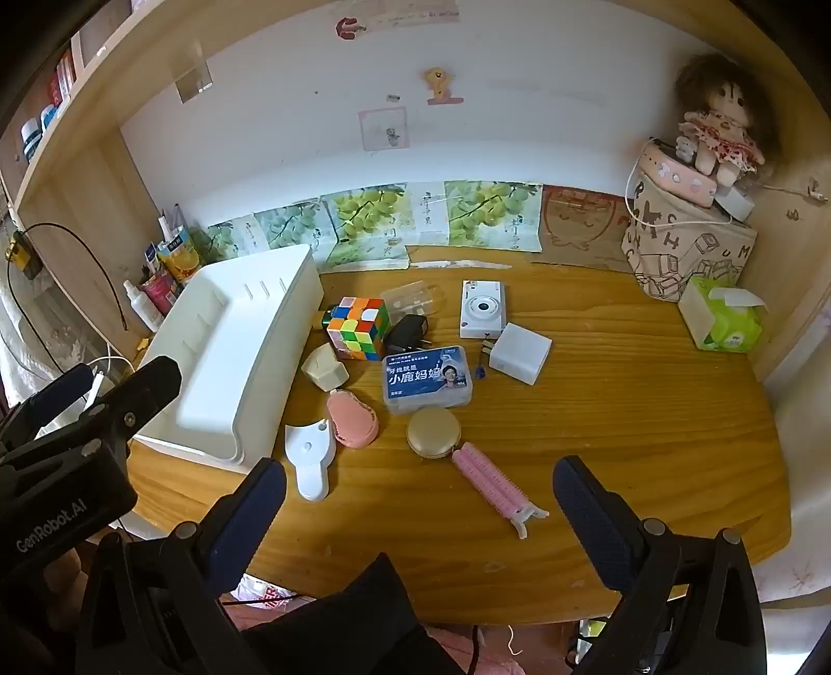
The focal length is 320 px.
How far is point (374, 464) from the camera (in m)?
0.305
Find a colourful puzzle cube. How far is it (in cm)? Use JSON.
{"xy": [359, 324], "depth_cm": 34.3}
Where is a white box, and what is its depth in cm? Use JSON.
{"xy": [235, 334], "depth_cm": 44.5}
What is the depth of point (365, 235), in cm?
53.7
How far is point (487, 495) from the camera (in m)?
0.262
